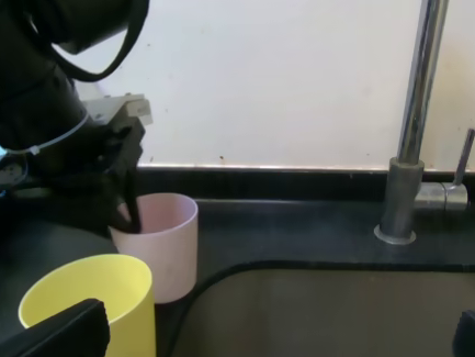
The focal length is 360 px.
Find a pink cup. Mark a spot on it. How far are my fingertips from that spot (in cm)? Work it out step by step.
Where the fingertips would meet: pixel (285, 311), depth ≈ 9.9 cm
Pink cup: pixel (166, 243), depth ≈ 30.3 cm
Ahead = object depth - fingertip depth = 30.3 - 9.9 = 20.4 cm
Right of the fingertips ≈ -10.0 cm
Down from the fingertips ≈ 0.5 cm
Distance = √(ahead² + right² + down²) = √(20.4² + (-10.0)² + 0.5²) = 22.7 cm
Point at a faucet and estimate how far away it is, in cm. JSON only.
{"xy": [411, 193], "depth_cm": 40.7}
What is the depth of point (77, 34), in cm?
21.8
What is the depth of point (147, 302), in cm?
23.6
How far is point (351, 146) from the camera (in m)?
0.51
